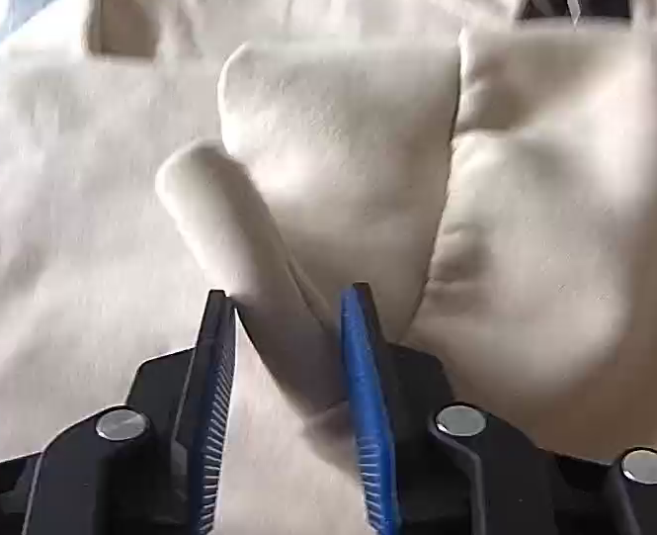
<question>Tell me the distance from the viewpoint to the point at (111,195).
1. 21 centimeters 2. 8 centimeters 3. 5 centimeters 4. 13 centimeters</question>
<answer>1</answer>
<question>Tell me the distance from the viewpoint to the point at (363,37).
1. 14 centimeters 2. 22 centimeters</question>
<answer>2</answer>
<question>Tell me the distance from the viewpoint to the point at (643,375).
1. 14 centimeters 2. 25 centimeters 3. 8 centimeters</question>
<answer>1</answer>
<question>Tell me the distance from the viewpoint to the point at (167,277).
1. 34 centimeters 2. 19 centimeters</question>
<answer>2</answer>
